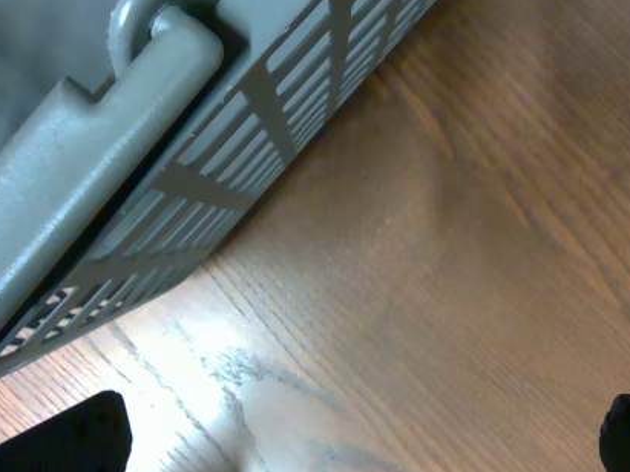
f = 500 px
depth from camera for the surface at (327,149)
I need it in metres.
About 0.354 metres.
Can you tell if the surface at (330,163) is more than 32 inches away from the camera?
Nope
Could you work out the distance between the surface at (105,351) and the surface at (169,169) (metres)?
My estimate is 0.264 metres.
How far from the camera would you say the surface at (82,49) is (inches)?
The surface at (82,49) sits about 13.4 inches away.
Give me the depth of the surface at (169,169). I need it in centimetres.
I'd say 14.1 centimetres.
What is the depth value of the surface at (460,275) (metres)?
It's about 0.342 metres away.
